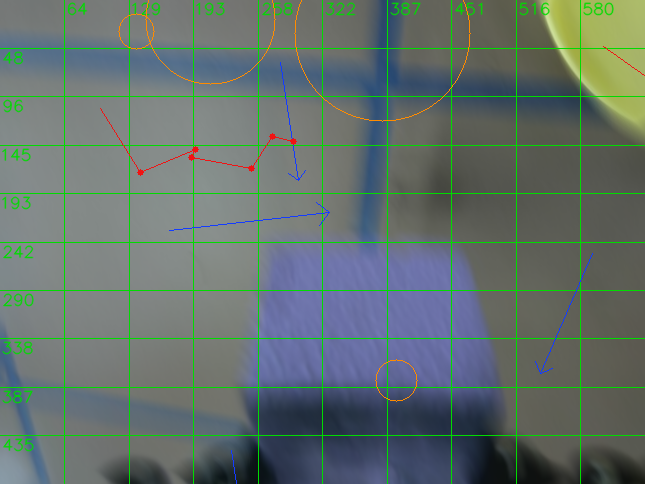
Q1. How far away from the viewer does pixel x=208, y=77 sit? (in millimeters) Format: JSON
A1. {"answer_mm": 222}

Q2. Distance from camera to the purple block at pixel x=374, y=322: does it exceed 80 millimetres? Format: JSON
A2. {"answer": true}

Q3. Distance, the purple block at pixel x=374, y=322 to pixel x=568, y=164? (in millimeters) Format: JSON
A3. {"answer_mm": 147}

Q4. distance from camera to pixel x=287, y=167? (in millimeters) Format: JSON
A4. {"answer_mm": 235}

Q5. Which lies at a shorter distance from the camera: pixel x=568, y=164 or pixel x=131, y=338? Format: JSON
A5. {"answer": "pixel x=568, y=164"}

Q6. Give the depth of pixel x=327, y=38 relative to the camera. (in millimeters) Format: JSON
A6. {"answer_mm": 206}

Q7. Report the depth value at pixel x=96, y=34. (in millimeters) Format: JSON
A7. {"answer_mm": 222}

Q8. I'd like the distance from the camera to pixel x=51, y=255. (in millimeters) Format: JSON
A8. {"answer_mm": 285}

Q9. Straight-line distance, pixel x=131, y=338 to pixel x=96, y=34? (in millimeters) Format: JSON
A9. {"answer_mm": 181}

